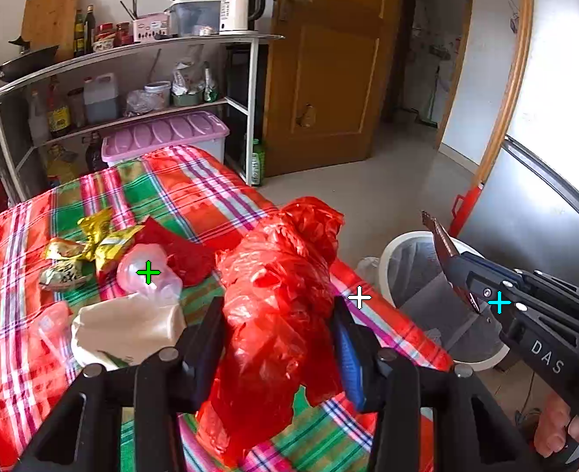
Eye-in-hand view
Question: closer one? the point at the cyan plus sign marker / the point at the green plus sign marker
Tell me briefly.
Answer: That's the point at the cyan plus sign marker.

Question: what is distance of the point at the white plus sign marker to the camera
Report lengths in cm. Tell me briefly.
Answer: The camera is 23.3 cm from the point at the white plus sign marker.

